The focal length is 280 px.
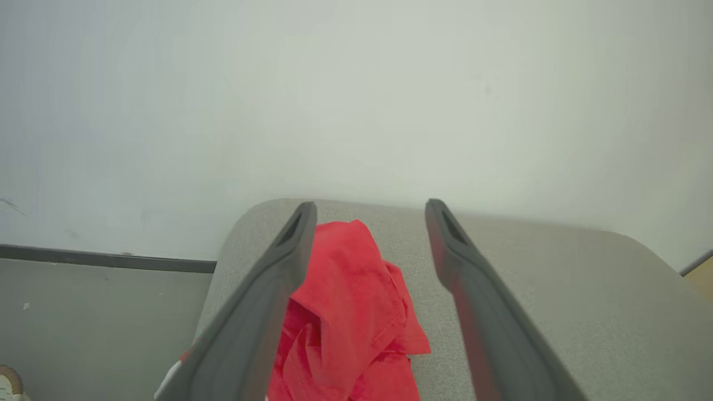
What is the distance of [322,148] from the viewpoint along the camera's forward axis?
46.2 centimetres

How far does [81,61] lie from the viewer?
1.156ft

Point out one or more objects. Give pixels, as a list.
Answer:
- clothing (345,311)

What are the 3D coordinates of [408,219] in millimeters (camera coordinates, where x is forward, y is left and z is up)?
(455, -85, -36)

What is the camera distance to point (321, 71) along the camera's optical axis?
383 millimetres

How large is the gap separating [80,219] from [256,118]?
1.570ft

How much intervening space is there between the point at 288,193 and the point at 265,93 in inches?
7.53

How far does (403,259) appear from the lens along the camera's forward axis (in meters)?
0.38

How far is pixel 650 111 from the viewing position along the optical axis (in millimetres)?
436

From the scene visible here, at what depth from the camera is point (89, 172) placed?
47.3cm

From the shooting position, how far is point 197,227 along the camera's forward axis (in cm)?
57.9

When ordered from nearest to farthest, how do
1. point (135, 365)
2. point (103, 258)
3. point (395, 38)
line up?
point (395, 38), point (135, 365), point (103, 258)

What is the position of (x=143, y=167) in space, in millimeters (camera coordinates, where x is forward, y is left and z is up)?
(472, 377, 53)

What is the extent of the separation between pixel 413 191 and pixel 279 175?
0.25 meters

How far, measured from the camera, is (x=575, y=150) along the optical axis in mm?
480

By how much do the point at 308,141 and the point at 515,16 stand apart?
33.6 cm

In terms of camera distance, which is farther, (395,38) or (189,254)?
(189,254)

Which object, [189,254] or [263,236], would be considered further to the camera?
[189,254]
